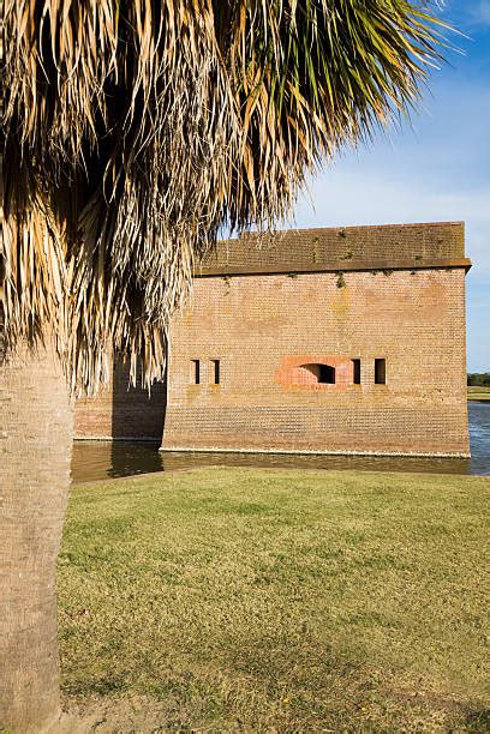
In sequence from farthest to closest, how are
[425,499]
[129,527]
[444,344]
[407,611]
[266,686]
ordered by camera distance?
[444,344] → [425,499] → [129,527] → [407,611] → [266,686]

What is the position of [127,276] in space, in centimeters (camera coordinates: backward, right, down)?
(-274, -54, -42)

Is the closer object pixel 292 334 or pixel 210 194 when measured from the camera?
pixel 210 194

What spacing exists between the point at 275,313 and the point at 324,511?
31.7ft

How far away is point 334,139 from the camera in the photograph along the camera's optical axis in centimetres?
291

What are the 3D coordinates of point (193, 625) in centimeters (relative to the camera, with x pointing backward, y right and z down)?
(-387, -33, 170)

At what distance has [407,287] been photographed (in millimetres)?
15633

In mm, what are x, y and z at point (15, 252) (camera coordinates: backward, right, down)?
(-2318, -903, -450)

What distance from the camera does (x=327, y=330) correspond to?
631 inches

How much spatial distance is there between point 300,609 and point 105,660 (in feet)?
4.58

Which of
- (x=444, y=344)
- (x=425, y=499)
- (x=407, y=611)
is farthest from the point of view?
(x=444, y=344)

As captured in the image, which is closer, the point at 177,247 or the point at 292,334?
the point at 177,247

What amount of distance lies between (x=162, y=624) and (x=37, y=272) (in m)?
2.59

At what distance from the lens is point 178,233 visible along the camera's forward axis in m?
2.75

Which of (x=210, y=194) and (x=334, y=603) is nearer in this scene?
(x=210, y=194)

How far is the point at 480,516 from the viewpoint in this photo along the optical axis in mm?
6961

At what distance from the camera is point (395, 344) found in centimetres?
1555

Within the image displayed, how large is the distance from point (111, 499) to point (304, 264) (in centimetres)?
1013

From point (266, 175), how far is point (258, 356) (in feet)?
45.0

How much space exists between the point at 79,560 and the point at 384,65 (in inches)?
175

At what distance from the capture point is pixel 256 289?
54.5ft

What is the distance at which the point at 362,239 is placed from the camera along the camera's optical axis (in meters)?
16.1

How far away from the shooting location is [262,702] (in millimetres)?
2920
